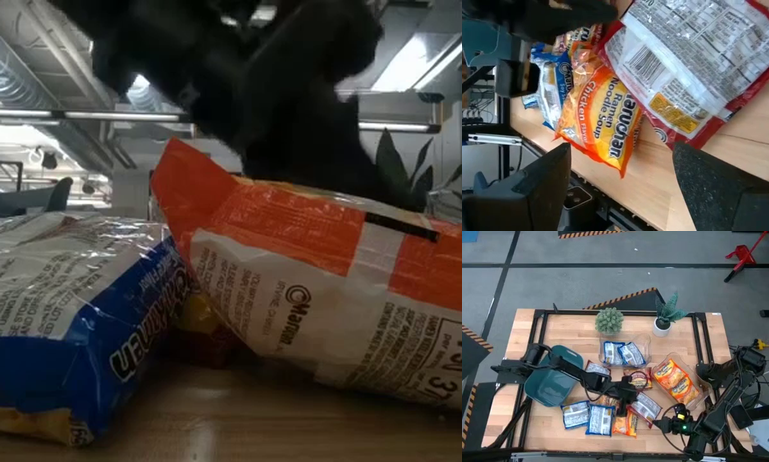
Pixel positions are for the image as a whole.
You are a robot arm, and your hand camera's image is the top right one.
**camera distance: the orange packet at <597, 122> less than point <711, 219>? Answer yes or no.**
No

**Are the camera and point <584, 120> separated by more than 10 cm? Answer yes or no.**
Yes

